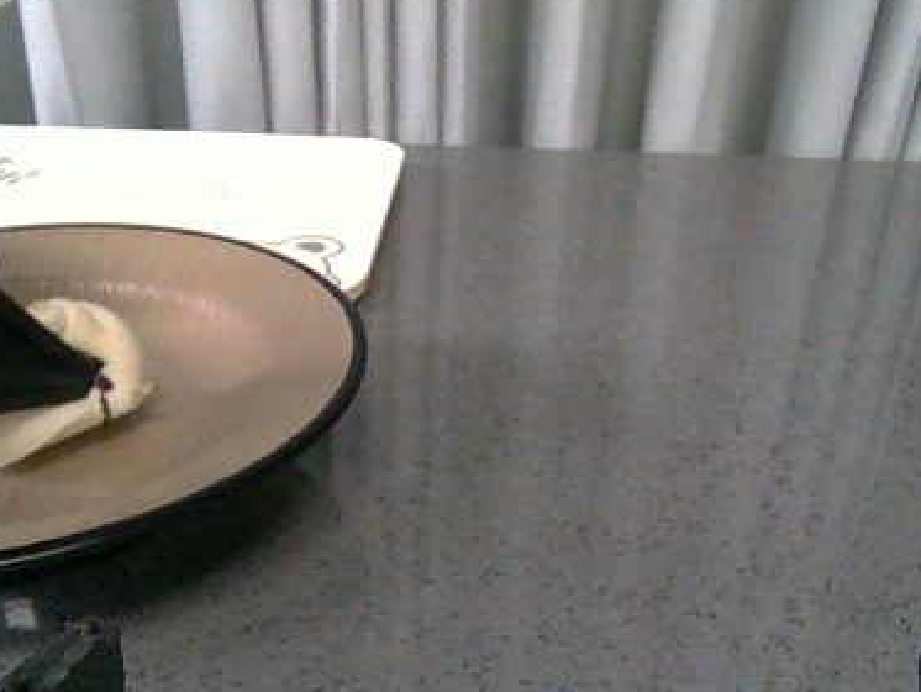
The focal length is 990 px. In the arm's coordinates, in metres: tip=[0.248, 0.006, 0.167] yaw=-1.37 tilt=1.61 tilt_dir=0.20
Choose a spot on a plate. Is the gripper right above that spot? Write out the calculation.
Plate: pixel (235, 332)
Going straight down, the gripper lands: below the image
Error right in the image ≈ -0.076 m
Error up in the image ≈ 0.253 m
Image right, in the arm's axes = (cos(yaw), sin(yaw)) = (cos(-1.37), sin(-1.37)) = (0.199, -0.980)
Image up, in the arm's axes = (-sin(yaw), cos(yaw)) = (0.980, 0.199)
Move = error right * image right + error up * image up = -0.076 * (0.199, -0.980) + 0.253 * (0.980, 0.199) = (0.233, 0.125) m
Goal = tip + move = (0.248, 0.006) + (0.233, 0.125) = (0.481, 0.131) m
Distance to move = sqrt(0.233^2 + 0.125^2) = 0.264 m
Lined up (within 0.02 m)? 0.264 >= 0.02, so no
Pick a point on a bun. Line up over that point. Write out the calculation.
Bun: pixel (11, 436)
Going straight down, the gripper lands: below the image
Error right in the image ≈ -0.135 m
Error up in the image ≈ 0.188 m
Image right, in the arm's axes = (cos(yaw), sin(yaw)) = (cos(-1.37), sin(-1.37)) = (0.199, -0.980)
Image up, in the arm's axes = (-sin(yaw), cos(yaw)) = (0.980, 0.199)
Move = error right * image right + error up * image up = -0.135 * (0.199, -0.980) + 0.188 * (0.980, 0.199) = (0.157, 0.170) m
Goal = tip + move = (0.248, 0.006) + (0.157, 0.170) = (0.405, 0.176) m
Distance to move = sqrt(0.157^2 + 0.170^2) = 0.231 m
Lined up already (within 0.02 m)? 0.231 >= 0.02, so no
